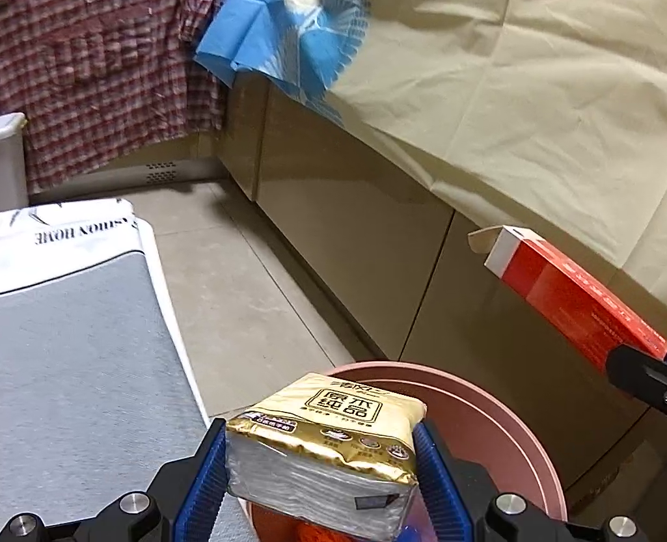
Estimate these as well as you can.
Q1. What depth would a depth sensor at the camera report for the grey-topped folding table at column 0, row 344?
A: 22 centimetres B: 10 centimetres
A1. A

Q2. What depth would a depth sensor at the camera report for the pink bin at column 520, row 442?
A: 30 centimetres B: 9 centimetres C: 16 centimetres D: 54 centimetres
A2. A

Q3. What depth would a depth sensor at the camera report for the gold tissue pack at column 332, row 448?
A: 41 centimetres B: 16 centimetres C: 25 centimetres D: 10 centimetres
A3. D

